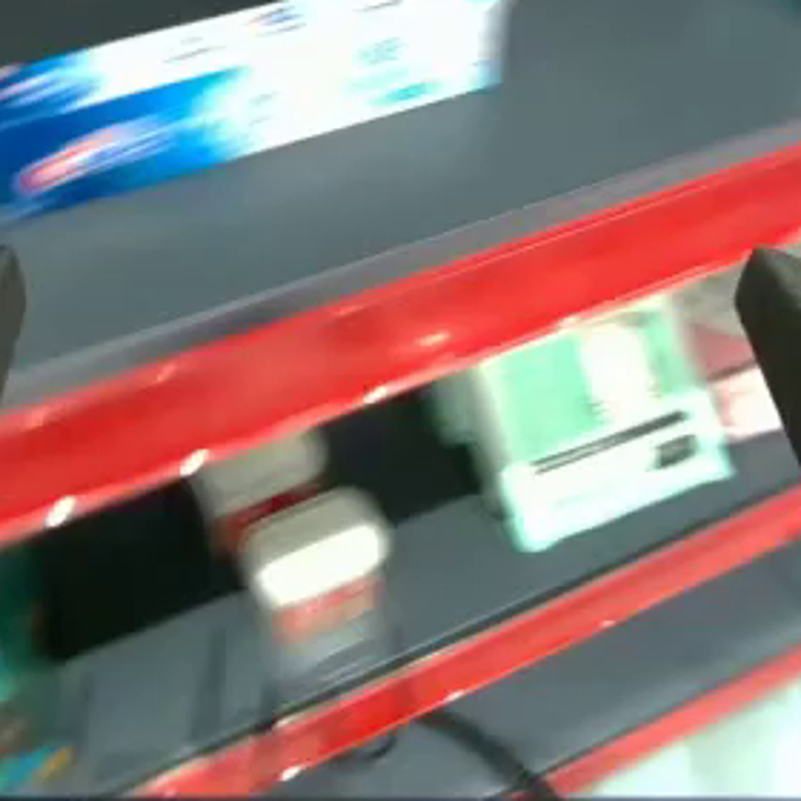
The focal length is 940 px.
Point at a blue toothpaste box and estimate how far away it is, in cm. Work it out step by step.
Position in the image: (236, 72)
Edge pixels: (217, 18), (253, 153)
Size in pixels = sqrt((253 - 217)**2 + (153 - 18)**2) = 140 px
Physical size ~ 5.1 cm
Distance from the camera = focal length * physical size / size in pixels = 940 * 5.1 / 140 = 34.2 cm
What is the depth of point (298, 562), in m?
0.62
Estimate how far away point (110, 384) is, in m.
0.31
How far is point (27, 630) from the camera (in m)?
0.61
